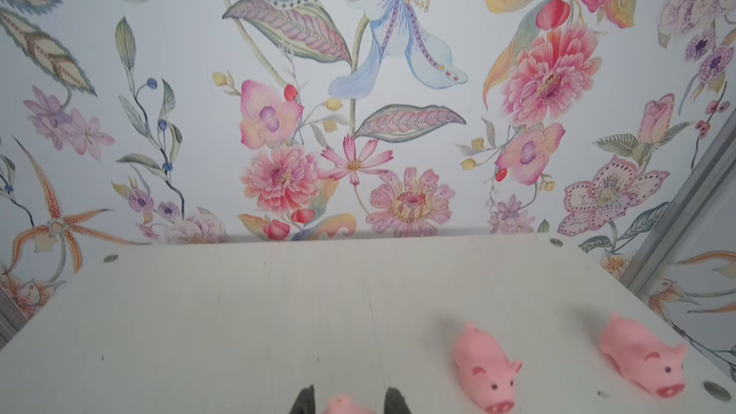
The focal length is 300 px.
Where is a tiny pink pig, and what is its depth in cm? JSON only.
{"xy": [486, 369], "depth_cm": 17.4}
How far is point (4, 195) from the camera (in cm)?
43.0
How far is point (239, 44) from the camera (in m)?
0.361
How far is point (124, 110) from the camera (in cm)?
38.7
